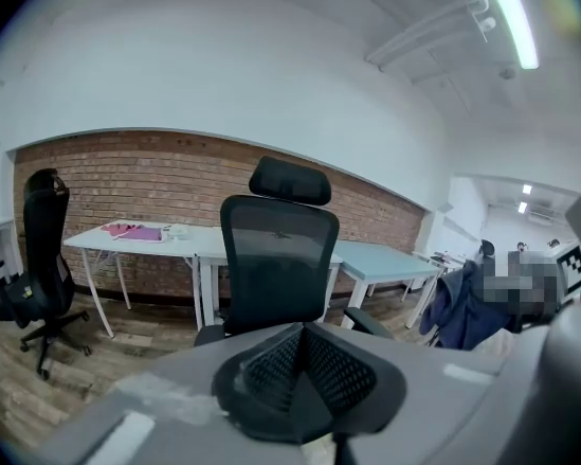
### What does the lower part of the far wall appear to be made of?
Reddish-brown brick.

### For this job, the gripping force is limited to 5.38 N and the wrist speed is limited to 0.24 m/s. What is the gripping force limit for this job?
5.38 N

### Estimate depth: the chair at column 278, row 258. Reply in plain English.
Maybe 62.0 centimetres.

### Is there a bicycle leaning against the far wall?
No, there is no bicycle leaning against the far wall.

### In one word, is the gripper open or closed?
Open

